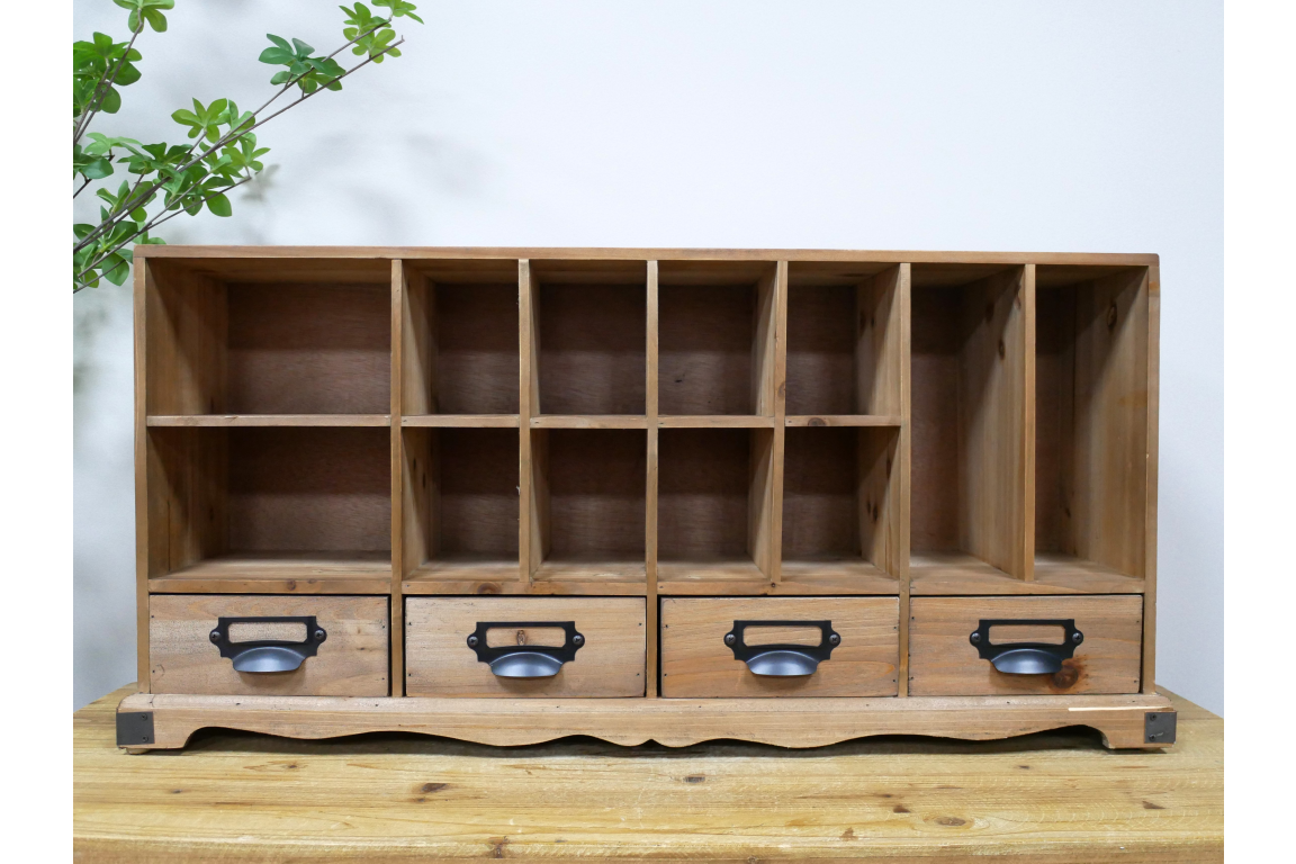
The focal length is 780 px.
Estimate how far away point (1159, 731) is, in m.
0.571
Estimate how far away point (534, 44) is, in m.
0.722
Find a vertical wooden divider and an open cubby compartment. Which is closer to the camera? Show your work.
Vertical wooden divider: at (397, 471), depth ≈ 57.6 cm
Open cubby compartment: at (970, 428), depth ≈ 67.2 cm
Compare the depths: 57.6 < 67.2
Closer: vertical wooden divider
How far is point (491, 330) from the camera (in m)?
0.693
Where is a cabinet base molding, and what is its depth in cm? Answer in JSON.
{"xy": [646, 717], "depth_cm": 56.6}
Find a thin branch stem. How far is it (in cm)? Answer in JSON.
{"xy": [228, 138], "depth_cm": 61.2}
